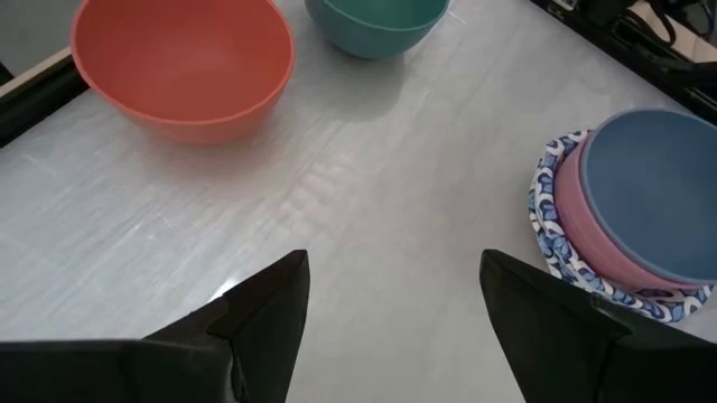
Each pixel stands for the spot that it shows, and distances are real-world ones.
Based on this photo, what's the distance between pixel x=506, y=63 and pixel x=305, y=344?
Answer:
16.7 inches
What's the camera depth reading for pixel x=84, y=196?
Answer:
11.1 inches
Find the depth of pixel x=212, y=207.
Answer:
12.0 inches
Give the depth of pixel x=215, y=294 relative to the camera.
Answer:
10.9 inches
